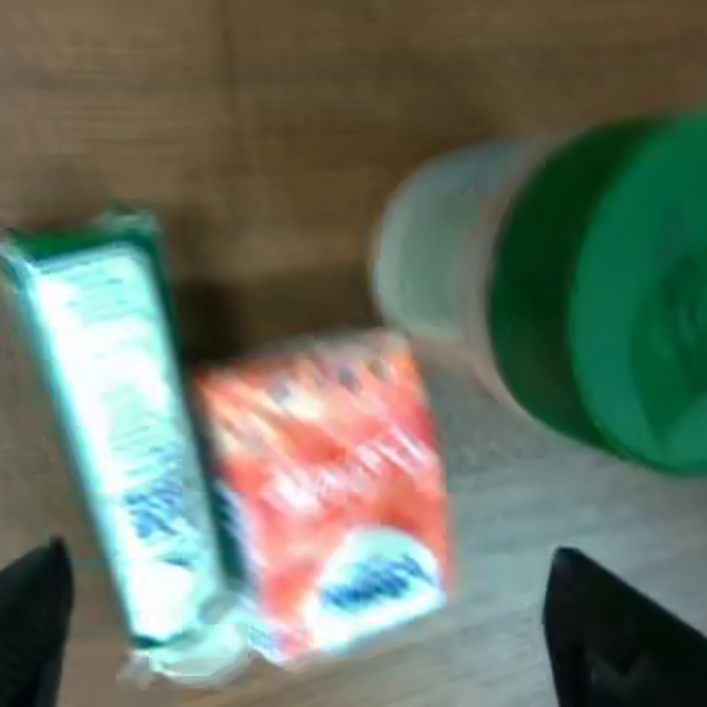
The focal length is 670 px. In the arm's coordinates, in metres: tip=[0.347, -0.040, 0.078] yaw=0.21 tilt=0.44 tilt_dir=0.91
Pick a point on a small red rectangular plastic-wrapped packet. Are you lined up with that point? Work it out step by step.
Small red rectangular plastic-wrapped packet: at (325, 488)
Where the gripper would land: (225, 460)
Gap right in the picture ≈ 0.023 m
Gap up in the picture ≈ -0.010 m
Picture right, in the arm's axes = (cos(yaw), sin(yaw)) = (cos(0.21), sin(0.21)) = (0.978, 0.208)
Picture up, in the arm's axes = (-sin(yaw), cos(yaw)) = (-0.208, 0.978)
Move = gap right × picture right + gap up × picture up = 0.023 × (0.978, 0.208) + (-0.010) × (-0.208, 0.978) = (0.025, -0.005) m
New position = tip + move = (0.347, -0.040) + (0.025, -0.005) = (0.372, -0.045) m
Length of the move = √(0.025² + (-0.005)²) = 0.025 m
Lined up (within 0.02 m)? 0.025 ≥ 0.02, so no
